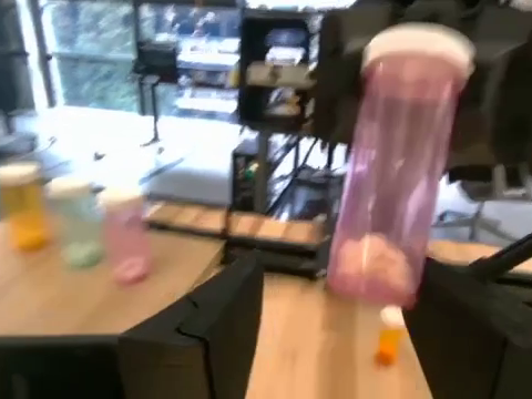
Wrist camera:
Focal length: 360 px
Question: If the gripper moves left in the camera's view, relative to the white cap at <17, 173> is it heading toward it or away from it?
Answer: toward it

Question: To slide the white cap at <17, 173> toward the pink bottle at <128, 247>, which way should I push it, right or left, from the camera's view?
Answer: right

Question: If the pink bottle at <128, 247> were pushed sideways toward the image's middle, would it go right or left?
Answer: right

